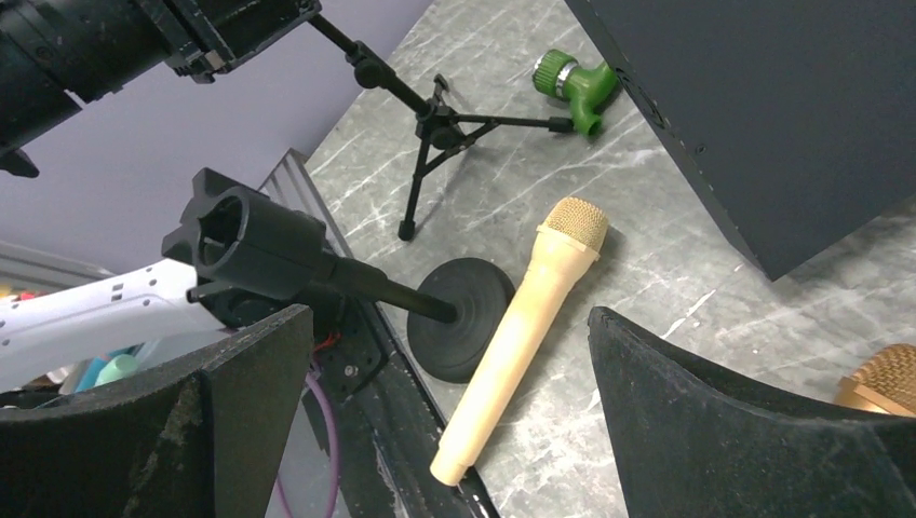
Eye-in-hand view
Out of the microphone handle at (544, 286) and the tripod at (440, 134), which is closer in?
The microphone handle.
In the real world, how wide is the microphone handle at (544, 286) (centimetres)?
Around 3.2 cm.
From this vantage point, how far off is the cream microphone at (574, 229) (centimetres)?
Around 32.9 cm.
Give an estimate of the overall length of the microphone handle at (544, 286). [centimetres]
Around 17.6 cm.
